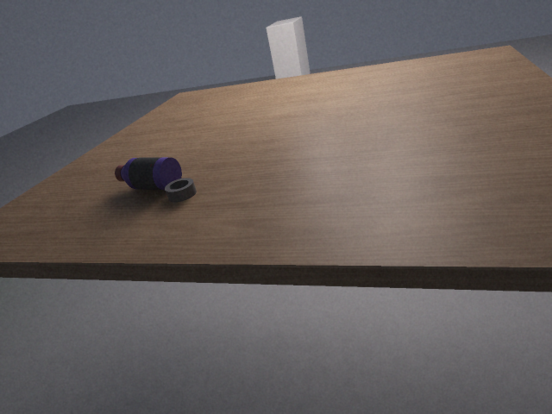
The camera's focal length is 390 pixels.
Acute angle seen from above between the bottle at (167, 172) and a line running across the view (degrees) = 23 degrees
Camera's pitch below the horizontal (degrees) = 29 degrees
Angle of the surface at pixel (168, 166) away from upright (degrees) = 0 degrees
